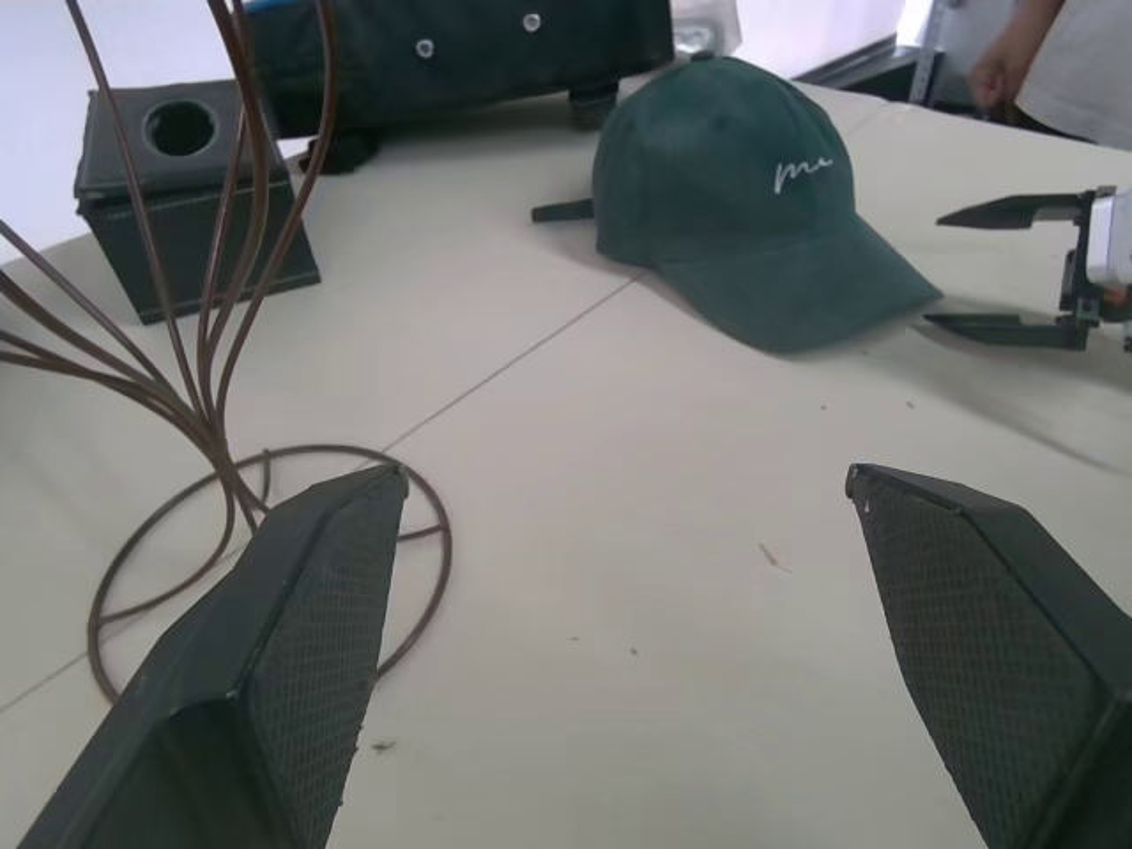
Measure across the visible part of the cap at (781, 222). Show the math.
Actual size ≈ 23.0 cm
Endpoints: (608, 120), (920, 304)
Size in pixels = √((920 - 608)² + (304 - 120)²) = 362 px
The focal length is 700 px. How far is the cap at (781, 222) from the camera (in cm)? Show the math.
Depth = focal length · actual size / size in pixels = 700 · 23.0 / 362 = 44.5 cm
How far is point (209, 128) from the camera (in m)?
0.477
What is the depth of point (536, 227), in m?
0.522
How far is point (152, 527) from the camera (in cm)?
32.2
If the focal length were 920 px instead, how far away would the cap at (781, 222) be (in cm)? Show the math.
Depth = focal length · actual size / size in pixels = 920 · 23.0 / 362 = 58.5 cm
